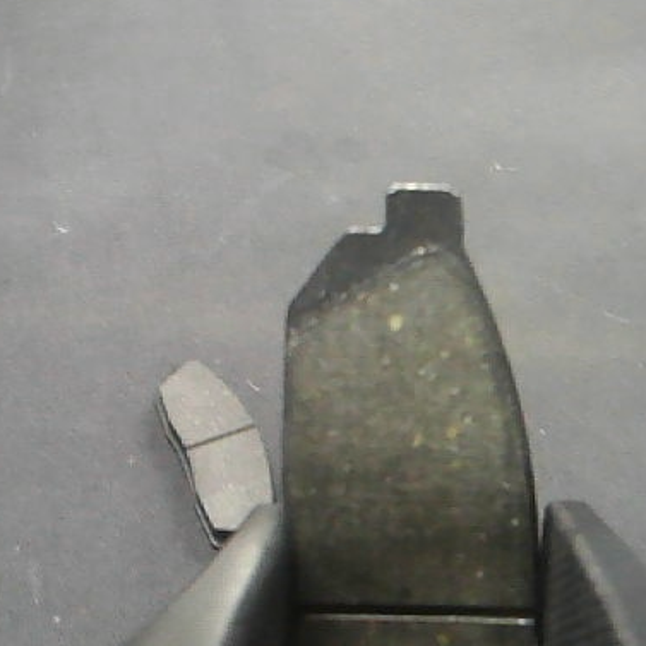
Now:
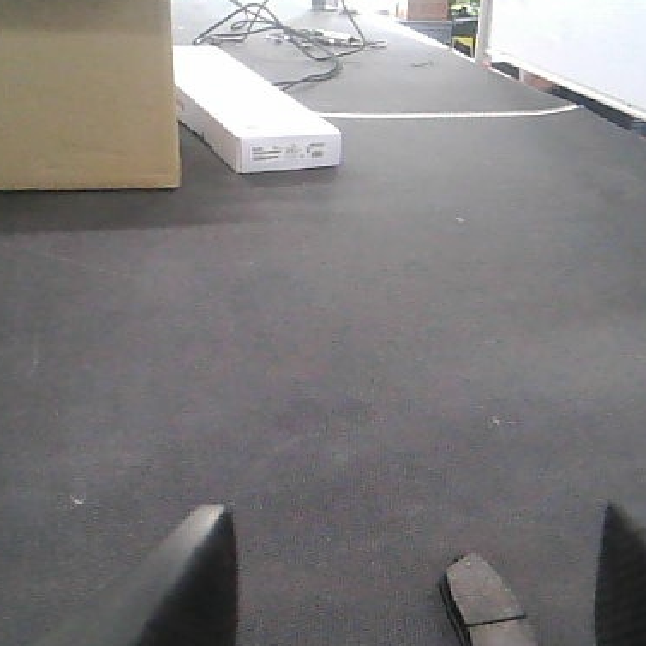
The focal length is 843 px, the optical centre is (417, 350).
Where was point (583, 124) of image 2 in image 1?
out of view
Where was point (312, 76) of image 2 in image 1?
out of view
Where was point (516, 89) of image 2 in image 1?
out of view
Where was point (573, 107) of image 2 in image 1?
out of view
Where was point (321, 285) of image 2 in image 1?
[317, 1]
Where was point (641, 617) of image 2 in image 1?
on the gripper
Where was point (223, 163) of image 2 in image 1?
out of view
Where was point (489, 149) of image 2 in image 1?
out of view
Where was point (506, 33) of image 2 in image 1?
out of view
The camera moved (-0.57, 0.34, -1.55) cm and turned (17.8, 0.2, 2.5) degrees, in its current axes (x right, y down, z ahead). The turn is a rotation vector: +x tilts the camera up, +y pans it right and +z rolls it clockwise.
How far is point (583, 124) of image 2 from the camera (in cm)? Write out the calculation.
Same point in image 1: out of view, so can't triangulate
Estimated depth ≈ 143.1 cm
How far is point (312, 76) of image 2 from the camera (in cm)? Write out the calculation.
Same point in image 1: out of view, so can't triangulate
Estimated depth ≈ 160.8 cm
